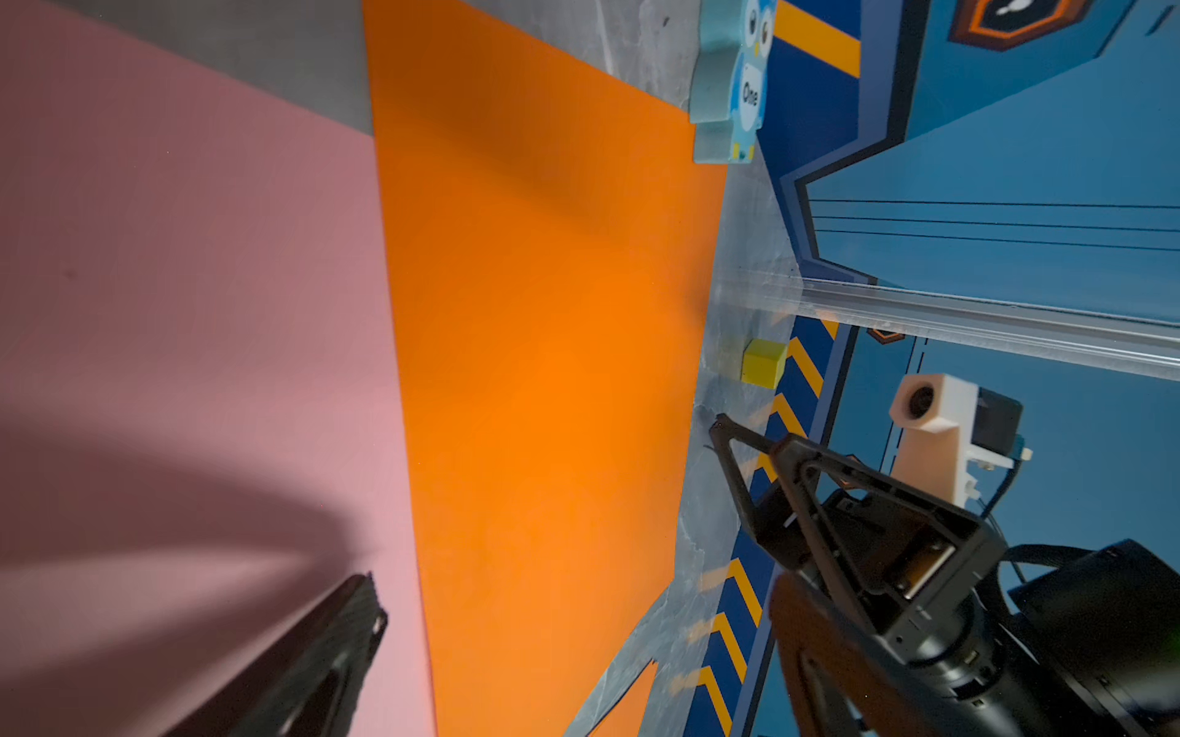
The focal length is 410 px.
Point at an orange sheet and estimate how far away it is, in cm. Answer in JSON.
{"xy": [550, 203], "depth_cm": 12.8}
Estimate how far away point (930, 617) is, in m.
0.170
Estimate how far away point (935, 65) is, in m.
0.210
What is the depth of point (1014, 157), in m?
0.258
